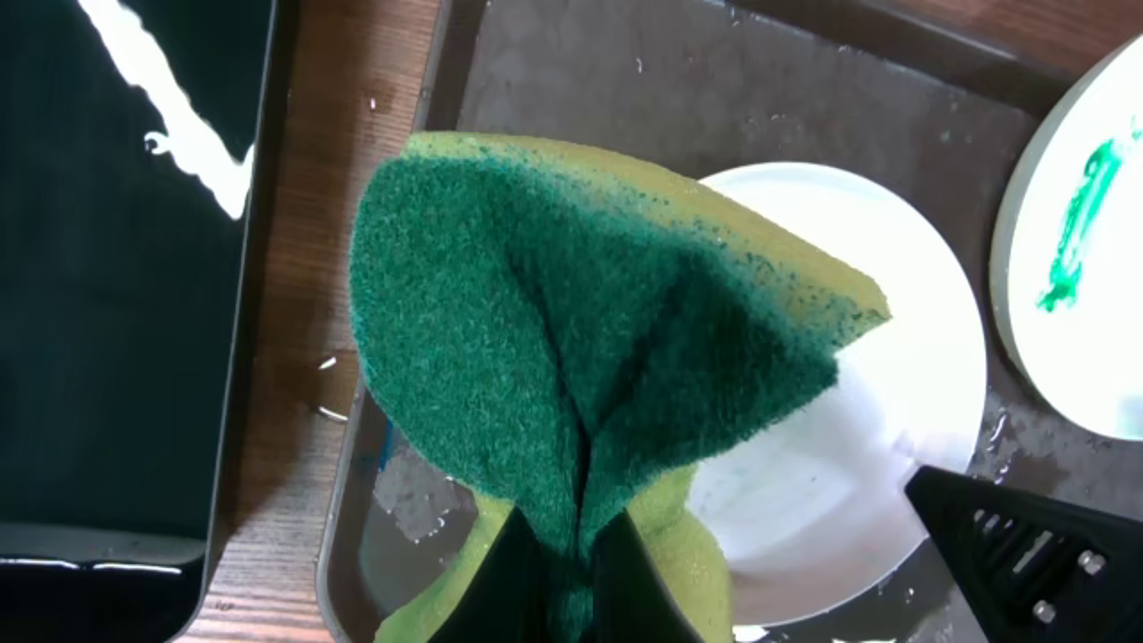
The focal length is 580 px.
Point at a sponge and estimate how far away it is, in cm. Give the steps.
Position in the image: (600, 322)
Opposite edges: (425, 456), (696, 184)
Span in the image = √((696 - 425)² + (456 - 184)²) = 384 px
Real span ≈ 5.6 cm
Depth = focal length · real span / span in the image = 580 · 5.6 / 384 = 8.5 cm
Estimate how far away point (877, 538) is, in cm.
25.6
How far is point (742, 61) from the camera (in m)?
0.225
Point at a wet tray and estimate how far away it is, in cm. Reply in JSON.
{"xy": [708, 86], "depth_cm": 22.4}
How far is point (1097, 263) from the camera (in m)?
0.254
